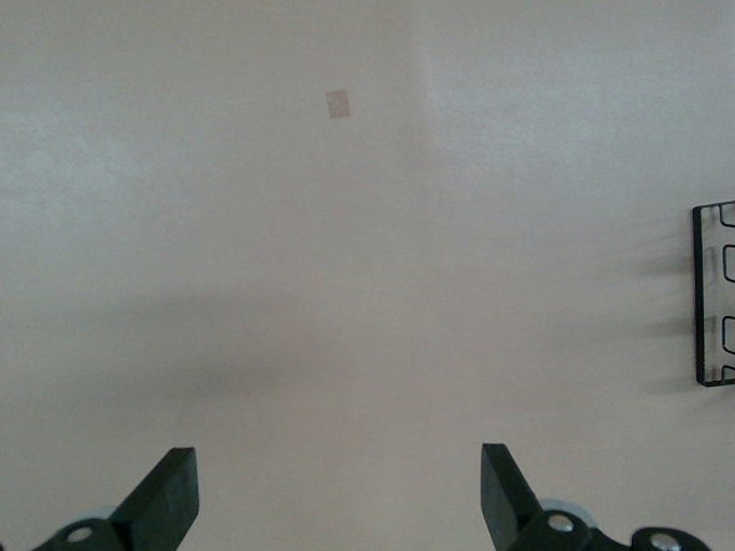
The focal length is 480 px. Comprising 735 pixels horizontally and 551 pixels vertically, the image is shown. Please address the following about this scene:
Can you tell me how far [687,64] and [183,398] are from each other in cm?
71.6

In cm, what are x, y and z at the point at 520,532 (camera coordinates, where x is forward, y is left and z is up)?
(11.0, -3.5, -5.9)

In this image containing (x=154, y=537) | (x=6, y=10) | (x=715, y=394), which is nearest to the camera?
(x=154, y=537)

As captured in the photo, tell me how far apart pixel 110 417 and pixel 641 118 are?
735 millimetres

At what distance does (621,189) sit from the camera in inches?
22.23

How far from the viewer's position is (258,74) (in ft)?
1.769

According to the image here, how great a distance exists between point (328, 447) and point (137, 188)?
389mm

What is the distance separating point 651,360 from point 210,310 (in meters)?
0.548

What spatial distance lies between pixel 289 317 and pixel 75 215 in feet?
0.906

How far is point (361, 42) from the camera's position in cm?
53.6

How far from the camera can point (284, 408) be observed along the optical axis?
23.70 inches

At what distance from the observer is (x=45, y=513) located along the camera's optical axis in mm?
620

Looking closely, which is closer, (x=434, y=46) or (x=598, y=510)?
(x=434, y=46)

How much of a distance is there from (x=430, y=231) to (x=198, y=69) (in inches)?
12.67

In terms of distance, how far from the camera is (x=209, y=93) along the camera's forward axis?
1.779ft

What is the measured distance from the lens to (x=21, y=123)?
0.545m

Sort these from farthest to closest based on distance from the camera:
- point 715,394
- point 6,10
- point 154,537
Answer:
point 715,394
point 6,10
point 154,537

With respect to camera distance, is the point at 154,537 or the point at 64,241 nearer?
the point at 154,537

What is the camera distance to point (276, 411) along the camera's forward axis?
60.2cm

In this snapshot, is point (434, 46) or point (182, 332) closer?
point (434, 46)

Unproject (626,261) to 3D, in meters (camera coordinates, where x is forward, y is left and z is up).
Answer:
(0.578, -0.314, 0.017)

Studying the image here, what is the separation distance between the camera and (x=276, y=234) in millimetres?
568

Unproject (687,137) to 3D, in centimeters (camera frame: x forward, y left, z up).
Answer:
(55.6, -37.5, 16.2)
